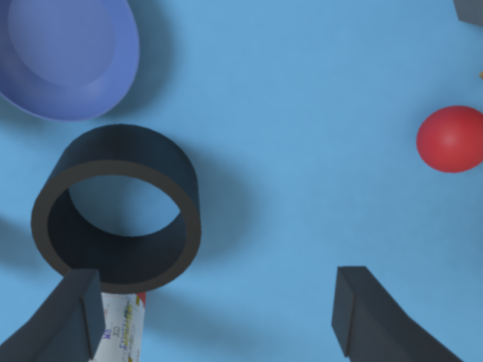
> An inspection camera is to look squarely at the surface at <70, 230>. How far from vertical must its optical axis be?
90 deg.
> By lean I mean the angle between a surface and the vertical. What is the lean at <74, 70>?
90 deg.
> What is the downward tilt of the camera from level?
59 deg.
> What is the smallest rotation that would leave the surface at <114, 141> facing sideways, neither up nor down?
0 deg.
